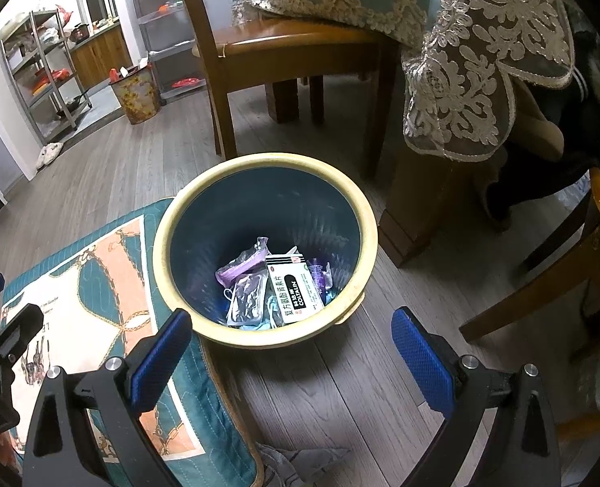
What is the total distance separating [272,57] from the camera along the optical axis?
1.036 ft

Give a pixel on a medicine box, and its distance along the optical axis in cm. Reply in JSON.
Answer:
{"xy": [293, 288], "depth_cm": 38.9}

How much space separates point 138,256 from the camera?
0.285m

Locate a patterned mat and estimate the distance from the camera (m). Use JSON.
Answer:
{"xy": [105, 286], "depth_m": 0.264}

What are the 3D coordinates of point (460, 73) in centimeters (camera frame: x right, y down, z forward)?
(17.7, -18.4, 17.9)

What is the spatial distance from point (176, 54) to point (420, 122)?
1.423 m

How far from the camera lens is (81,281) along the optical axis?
0.879ft

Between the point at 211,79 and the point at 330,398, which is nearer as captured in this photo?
the point at 211,79

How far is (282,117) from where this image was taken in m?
0.845

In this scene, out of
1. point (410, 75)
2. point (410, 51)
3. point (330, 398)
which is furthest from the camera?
point (330, 398)

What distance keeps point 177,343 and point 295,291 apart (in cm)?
30.3

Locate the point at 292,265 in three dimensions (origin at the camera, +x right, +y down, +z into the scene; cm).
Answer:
(-1.3, 3.8, 42.0)

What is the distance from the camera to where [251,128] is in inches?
33.75

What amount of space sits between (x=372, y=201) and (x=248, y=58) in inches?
18.35

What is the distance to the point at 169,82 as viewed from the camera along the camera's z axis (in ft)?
3.519

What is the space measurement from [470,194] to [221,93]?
2.475 feet

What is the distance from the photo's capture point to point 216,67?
11.85 inches

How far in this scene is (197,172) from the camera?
2.390ft

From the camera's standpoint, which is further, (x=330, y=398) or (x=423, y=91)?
(x=330, y=398)
